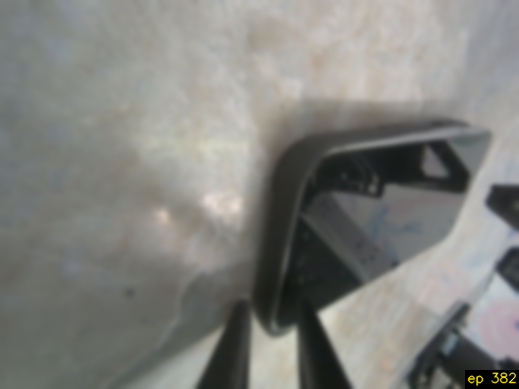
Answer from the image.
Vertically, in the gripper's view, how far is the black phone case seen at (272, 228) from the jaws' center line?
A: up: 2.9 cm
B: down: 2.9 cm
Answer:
A
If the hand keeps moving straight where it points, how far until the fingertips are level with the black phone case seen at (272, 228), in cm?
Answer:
0.8 cm.
